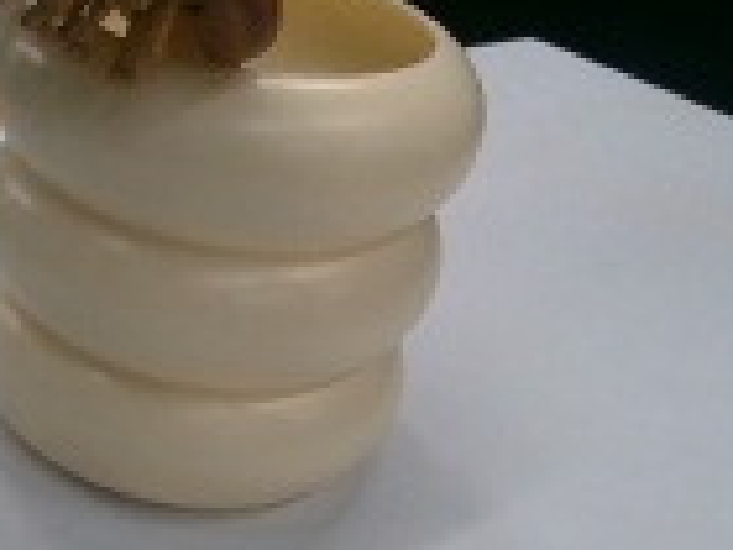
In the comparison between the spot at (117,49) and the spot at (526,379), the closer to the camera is the spot at (117,49).
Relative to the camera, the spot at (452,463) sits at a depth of 29.3 centimetres.
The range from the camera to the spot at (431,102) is 22.8 centimetres.
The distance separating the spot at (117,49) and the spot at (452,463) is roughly 14.2 centimetres.
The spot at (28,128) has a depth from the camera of 21.7 centimetres.
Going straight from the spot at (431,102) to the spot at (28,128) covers 7.8 centimetres.
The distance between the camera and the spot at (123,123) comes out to 20.6 centimetres.
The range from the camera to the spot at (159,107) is 20.5 centimetres.
